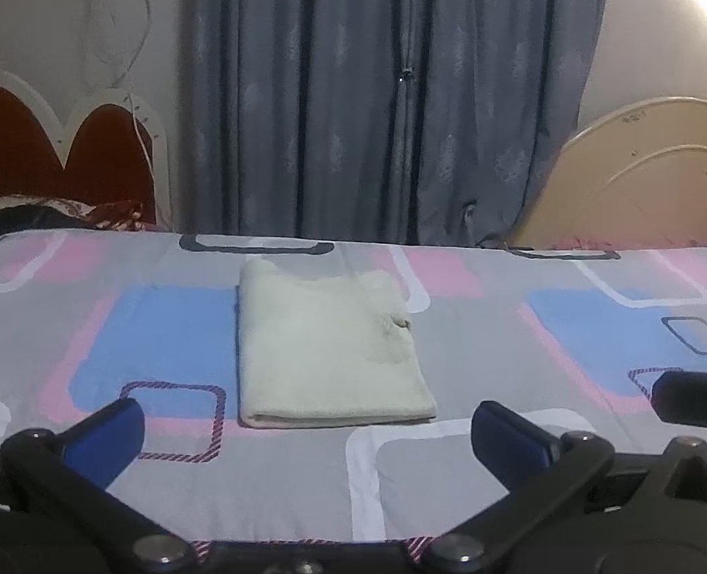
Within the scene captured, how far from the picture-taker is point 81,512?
0.065 meters

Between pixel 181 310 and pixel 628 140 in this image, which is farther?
pixel 628 140

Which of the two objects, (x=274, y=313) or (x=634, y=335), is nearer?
(x=274, y=313)

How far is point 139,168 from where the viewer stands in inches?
60.43

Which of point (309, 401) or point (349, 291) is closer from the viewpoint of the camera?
point (309, 401)

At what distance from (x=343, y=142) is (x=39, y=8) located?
120.0cm

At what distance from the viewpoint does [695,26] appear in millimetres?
1516

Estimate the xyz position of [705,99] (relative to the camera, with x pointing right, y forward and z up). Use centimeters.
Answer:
(149.3, 162.8, 77.6)

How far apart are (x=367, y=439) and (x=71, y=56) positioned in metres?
1.661

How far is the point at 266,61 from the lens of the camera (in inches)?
55.92

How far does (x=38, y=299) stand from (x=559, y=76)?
5.188 feet

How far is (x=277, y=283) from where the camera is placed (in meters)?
0.577

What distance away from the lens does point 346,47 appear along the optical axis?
1.464 metres

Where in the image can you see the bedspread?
(492, 476)

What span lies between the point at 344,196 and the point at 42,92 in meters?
1.135

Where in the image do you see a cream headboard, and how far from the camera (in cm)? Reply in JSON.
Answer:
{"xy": [674, 170], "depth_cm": 172.9}

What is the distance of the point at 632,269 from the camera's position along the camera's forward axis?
2.764 feet

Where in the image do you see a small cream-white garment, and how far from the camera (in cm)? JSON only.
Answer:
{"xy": [329, 344], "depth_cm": 49.3}

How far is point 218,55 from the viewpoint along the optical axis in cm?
140.6

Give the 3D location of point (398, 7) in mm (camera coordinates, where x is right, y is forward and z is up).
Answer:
(158, 1419, 881)

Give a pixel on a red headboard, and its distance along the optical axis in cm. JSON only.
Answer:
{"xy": [38, 150], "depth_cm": 145.7}
